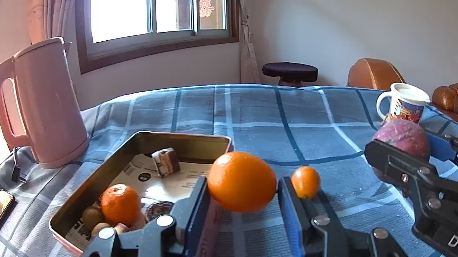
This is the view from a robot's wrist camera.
Q1. will need to grip the small orange @ x=241, y=181, how wide is it
A1. 0.038 m

Q2. Depth check: which is nearer the camera, the small orange @ x=241, y=181 or the rectangular tin tray?
A2. the small orange

